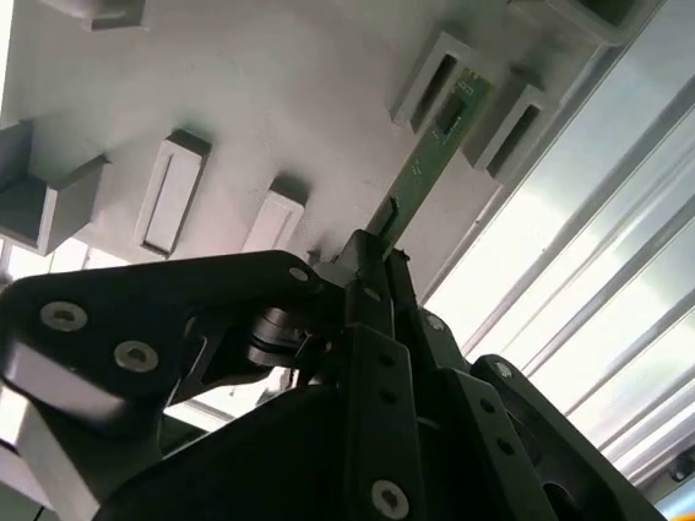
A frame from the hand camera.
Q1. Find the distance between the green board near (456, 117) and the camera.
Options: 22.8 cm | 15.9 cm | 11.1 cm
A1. 15.9 cm

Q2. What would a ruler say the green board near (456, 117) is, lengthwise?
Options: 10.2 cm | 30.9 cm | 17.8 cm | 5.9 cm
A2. 5.9 cm

